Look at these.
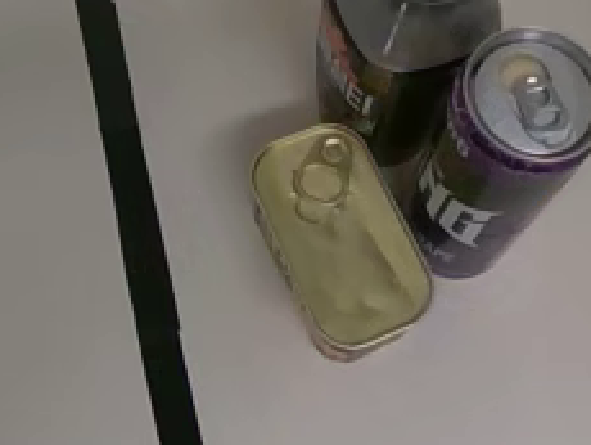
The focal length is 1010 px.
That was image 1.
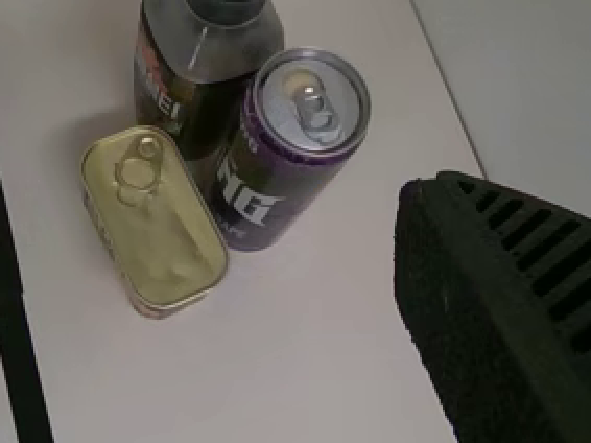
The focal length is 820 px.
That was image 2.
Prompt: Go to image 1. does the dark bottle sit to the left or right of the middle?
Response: right

